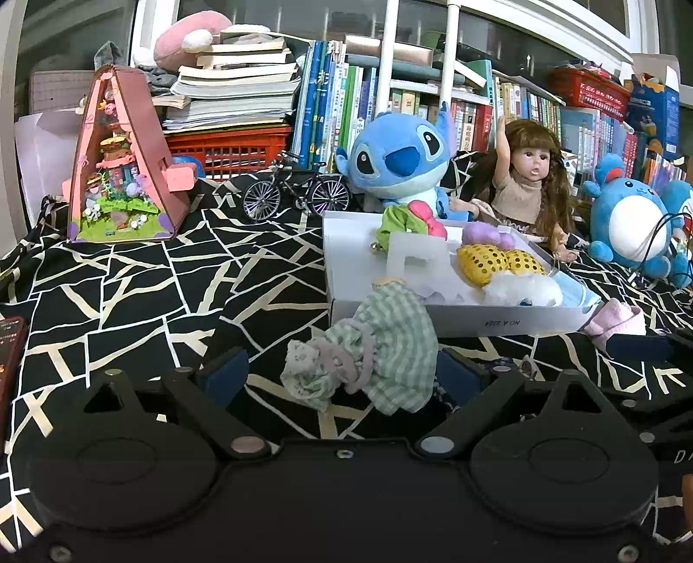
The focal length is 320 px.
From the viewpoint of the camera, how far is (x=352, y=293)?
306 millimetres

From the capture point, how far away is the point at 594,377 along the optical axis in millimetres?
216

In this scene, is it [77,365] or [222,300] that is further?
[222,300]

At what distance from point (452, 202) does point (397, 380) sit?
417 millimetres

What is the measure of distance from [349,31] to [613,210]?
73.5 centimetres

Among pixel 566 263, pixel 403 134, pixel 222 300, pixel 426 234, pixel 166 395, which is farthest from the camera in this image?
pixel 566 263

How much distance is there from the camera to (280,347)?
233 mm

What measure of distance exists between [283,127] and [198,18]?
28.9 cm

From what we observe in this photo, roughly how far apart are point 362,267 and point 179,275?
0.20m

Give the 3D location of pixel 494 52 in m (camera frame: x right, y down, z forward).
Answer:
(0.420, -0.618, 0.677)

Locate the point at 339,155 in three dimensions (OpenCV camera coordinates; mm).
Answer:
(-8, -195, 510)

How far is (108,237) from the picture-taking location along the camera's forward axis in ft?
1.20

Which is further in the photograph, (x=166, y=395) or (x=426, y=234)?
(x=426, y=234)

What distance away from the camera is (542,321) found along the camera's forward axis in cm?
26.3

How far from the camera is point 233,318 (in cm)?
25.4

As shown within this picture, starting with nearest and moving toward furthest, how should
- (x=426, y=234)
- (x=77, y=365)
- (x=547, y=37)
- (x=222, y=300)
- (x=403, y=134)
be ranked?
1. (x=77, y=365)
2. (x=222, y=300)
3. (x=426, y=234)
4. (x=403, y=134)
5. (x=547, y=37)

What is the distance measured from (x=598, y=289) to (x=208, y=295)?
1.692ft

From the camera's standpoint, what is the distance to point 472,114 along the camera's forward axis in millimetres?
528

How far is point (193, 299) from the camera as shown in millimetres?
271

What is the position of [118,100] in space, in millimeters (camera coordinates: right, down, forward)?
(-276, -211, 281)

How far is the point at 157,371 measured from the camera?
19.1 centimetres

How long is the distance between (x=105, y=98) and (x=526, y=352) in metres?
0.55

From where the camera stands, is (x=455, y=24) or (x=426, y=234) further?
(x=455, y=24)
